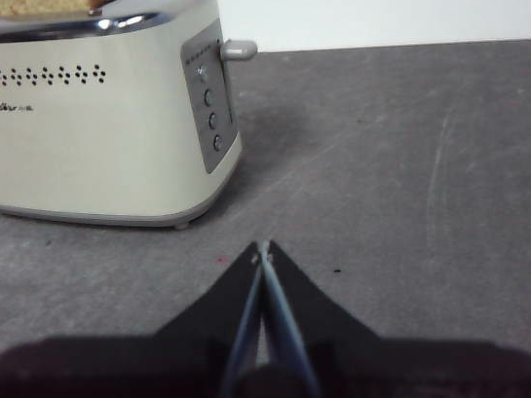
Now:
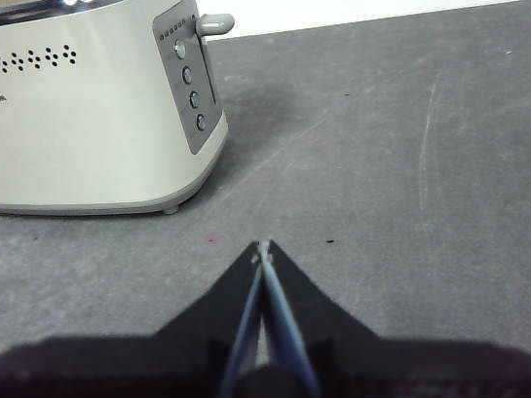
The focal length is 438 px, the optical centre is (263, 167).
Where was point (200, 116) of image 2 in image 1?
[217, 136]
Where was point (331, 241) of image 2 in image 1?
[338, 271]
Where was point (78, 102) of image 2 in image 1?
[103, 118]
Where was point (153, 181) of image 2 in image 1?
[167, 198]
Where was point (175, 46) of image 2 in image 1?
[200, 70]
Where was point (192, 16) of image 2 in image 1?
[217, 40]
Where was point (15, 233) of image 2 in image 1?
[27, 236]
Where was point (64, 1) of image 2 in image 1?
[98, 24]
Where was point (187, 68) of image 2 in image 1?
[209, 91]
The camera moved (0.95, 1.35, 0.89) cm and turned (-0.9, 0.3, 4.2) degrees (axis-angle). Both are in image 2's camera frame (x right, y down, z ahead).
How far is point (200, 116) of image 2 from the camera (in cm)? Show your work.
Match in image 1: (217, 136)
Lens distortion: small
Without the rotation = (217, 136) rotated by (0.9, -0.3, -4.2) degrees = (212, 133)
Parallax in y = 133 - 116 = 17 px
Pixels from centre = 133 - 167 = -34 px
Depth = (focal length * move down - pixels from centre * move ahead) / parallax = (438 * 1.35 - (-34) * 0.89) / 17 = (591.3 - (-30.26)) / 17 = 621.56 / 17 = 36.6 cm
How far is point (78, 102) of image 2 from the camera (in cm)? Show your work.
Match in image 1: (103, 118)
Lens distortion: small
Without the rotation = (103, 118) rotated by (0.9, -0.3, -4.2) degrees = (97, 123)
Parallax in y = 123 - 102 = 21 px
Pixels from centre = 123 - 167 = -44 px
Depth = (focal length * move down - pixels from centre * move ahead) / parallax = (438 * 1.35 - (-44) * 0.89) / 21 = (591.3 - (-39.16)) / 21 = 630.46 / 21 = 30.0 cm
